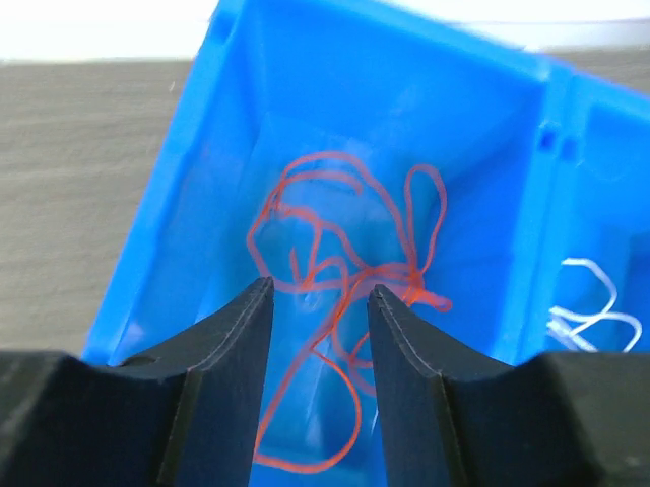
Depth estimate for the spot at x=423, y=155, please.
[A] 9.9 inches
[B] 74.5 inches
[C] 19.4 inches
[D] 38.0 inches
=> A
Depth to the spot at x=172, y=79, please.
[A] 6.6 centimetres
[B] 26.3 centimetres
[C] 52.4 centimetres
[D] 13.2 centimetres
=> B
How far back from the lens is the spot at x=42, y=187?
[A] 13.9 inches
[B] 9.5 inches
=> B
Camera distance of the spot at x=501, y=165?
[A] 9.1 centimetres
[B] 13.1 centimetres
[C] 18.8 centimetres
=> C
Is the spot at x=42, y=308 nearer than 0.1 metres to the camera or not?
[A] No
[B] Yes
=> A
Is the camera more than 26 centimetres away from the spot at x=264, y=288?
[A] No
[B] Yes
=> A
